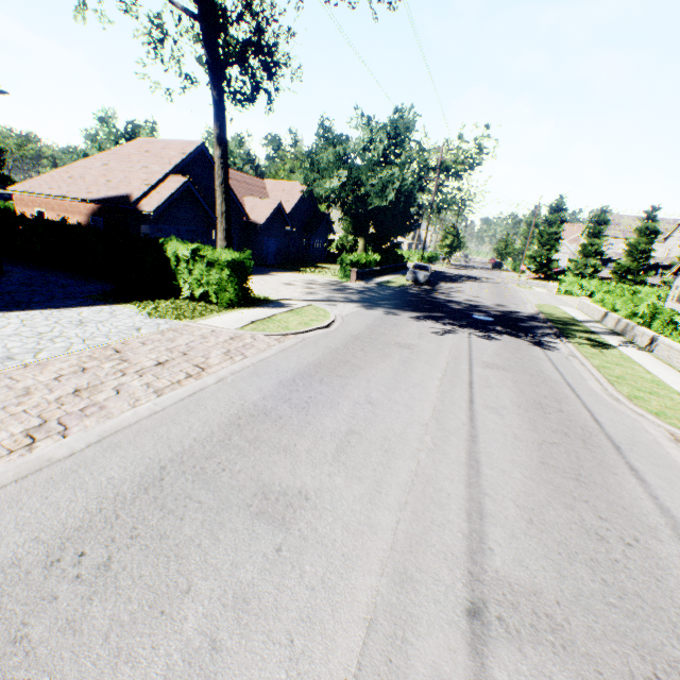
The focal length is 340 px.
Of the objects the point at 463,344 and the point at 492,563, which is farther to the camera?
the point at 463,344

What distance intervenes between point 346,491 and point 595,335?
1739 cm

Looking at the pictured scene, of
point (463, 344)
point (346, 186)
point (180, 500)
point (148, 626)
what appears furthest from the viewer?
point (346, 186)

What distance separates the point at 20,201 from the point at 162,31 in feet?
52.7

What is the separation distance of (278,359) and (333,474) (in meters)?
4.43

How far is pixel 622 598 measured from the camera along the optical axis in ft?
11.9

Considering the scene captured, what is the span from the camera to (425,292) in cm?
2447

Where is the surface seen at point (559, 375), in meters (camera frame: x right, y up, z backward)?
(6.76, -1.10, -10.48)

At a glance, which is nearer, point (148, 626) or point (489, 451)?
point (148, 626)

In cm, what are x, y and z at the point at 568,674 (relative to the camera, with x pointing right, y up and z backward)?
(195, -285, -290)

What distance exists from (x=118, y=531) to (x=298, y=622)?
7.05 feet

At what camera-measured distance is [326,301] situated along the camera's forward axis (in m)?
16.9

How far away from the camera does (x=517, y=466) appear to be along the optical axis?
564cm

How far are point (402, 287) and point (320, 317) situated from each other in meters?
13.8

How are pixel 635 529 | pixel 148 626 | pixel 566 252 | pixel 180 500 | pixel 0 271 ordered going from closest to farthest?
pixel 148 626
pixel 180 500
pixel 635 529
pixel 0 271
pixel 566 252

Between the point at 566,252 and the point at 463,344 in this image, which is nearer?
the point at 463,344

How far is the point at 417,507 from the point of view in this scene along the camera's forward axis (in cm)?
453

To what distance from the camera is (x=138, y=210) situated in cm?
1828

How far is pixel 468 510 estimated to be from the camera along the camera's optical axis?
4.57m

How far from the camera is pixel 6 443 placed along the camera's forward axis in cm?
468

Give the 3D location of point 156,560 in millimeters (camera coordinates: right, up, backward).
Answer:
(-1837, -2210, -3408)

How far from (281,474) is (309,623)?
1962 millimetres

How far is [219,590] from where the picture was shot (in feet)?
10.5
